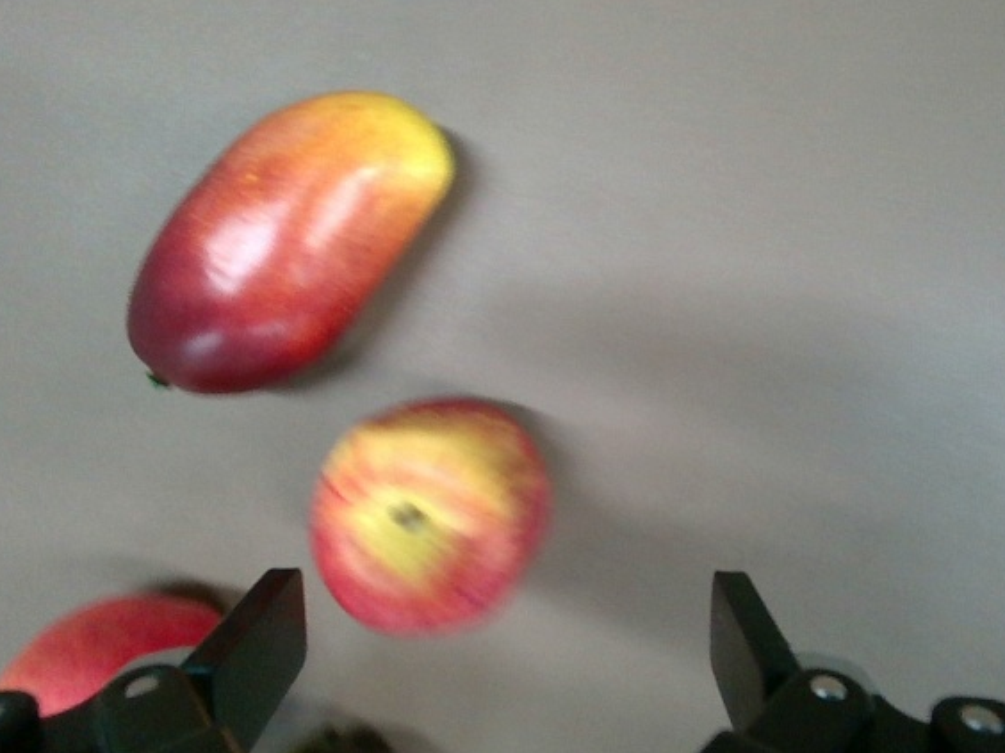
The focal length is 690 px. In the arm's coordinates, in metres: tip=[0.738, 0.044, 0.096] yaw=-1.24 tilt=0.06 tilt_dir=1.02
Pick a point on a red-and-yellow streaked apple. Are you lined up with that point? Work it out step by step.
Red-and-yellow streaked apple: at (428, 517)
Going straight down, the gripper lands at: (521, 553)
Offset right in the picture ≈ -0.026 m
Offset up in the picture ≈ 0.012 m
Picture right, in the arm's axes = (cos(yaw), sin(yaw)) = (cos(-1.24), sin(-1.24)) = (0.325, -0.946)
Picture up, in the arm's axes = (-sin(yaw), cos(yaw)) = (0.946, 0.325)
Move = offset right * picture right + offset up * picture up = -0.026 * (0.325, -0.946) + 0.012 * (0.946, 0.325) = (0.003, 0.028) m
New position = tip + move = (0.738, 0.044) + (0.003, 0.028) = (0.741, 0.072) m
Length of the move = sqrt(0.003^2 + 0.028^2) = 0.028 m
Lined up (within 0.02 m)? 0.028 >= 0.02, so no
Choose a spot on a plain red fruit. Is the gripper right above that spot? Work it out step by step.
Plain red fruit: at (100, 652)
Going straight down, the gripper lands at: (521, 553)
Offset right in the picture ≈ -0.138 m
Offset up in the picture ≈ -0.034 m
Picture right, in the arm's axes = (cos(yaw), sin(yaw)) = (cos(-1.24), sin(-1.24)) = (0.325, -0.946)
Picture up, in the arm's axes = (-sin(yaw), cos(yaw)) = (0.946, 0.325)
Move = offset right * picture right + offset up * picture up = -0.138 * (0.325, -0.946) + (-0.034) * (0.946, 0.325) = (-0.077, 0.119) m
New position = tip + move = (0.738, 0.044) + (-0.077, 0.119) = (0.661, 0.163) m
Length of the move = sqrt((-0.077)^2 + 0.119^2) = 0.142 m
Lined up (within 0.02 m)? 0.142 >= 0.02, so no
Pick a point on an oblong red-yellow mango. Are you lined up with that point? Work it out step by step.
Oblong red-yellow mango: at (289, 242)
Going straight down, the gripper lands at: (521, 553)
Offset right in the picture ≈ -0.068 m
Offset up in the picture ≈ 0.093 m
Picture right, in the arm's axes = (cos(yaw), sin(yaw)) = (cos(-1.24), sin(-1.24)) = (0.325, -0.946)
Picture up, in the arm's axes = (-sin(yaw), cos(yaw)) = (0.946, 0.325)
Move = offset right * picture right + offset up * picture up = -0.068 * (0.325, -0.946) + 0.093 * (0.946, 0.325) = (0.066, 0.095) m
New position = tip + move = (0.738, 0.044) + (0.066, 0.095) = (0.804, 0.139) m
Length of the move = sqrt(0.066^2 + 0.095^2) = 0.116 m
Lined up (within 0.02 m)? 0.116 >= 0.02, so no
